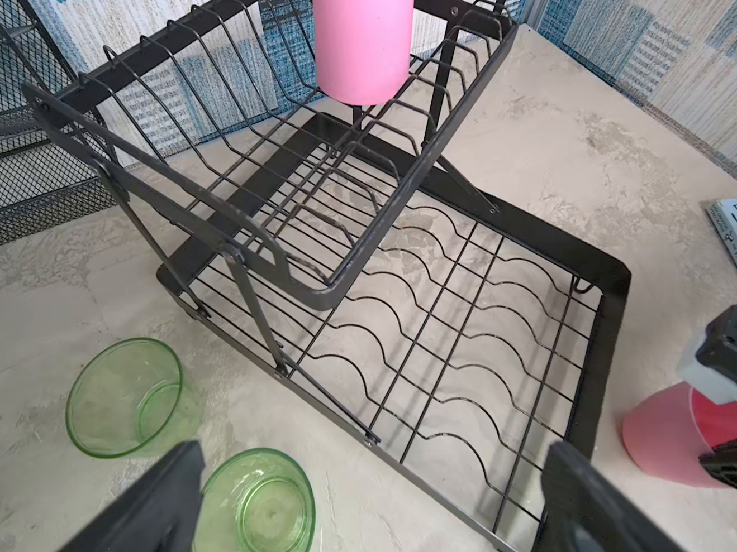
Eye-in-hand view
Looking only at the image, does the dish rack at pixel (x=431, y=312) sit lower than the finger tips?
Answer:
No.
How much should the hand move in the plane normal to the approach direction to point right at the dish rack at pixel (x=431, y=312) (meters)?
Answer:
Go 0.063m to the right and 0.156m down.
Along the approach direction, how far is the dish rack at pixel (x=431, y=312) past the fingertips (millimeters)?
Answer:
278mm along the approach axis.
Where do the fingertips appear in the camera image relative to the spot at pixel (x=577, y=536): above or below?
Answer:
The fingertips appear above the spot at pixel (x=577, y=536) in the camera image.
